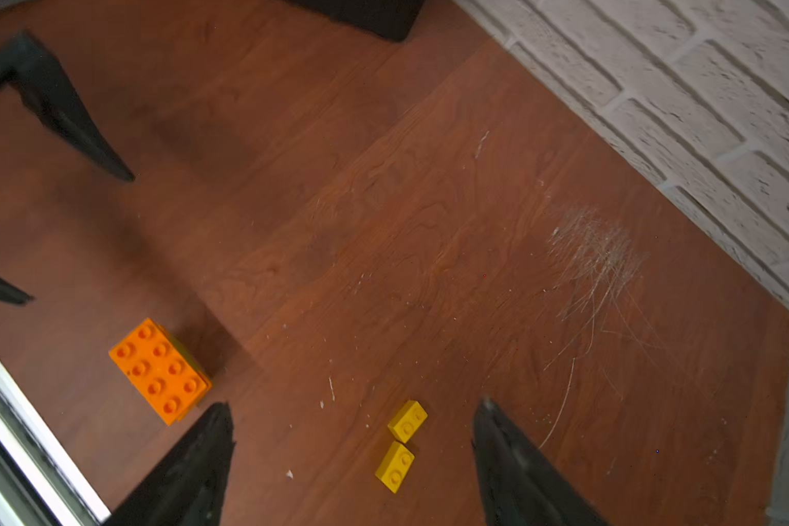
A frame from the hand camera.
Q: How far does the yellow brick seen at (396, 463) sit from the gripper fingertips? Reply in plain English.
A: The distance separating the yellow brick seen at (396, 463) from the fingertips is 253 millimeters.
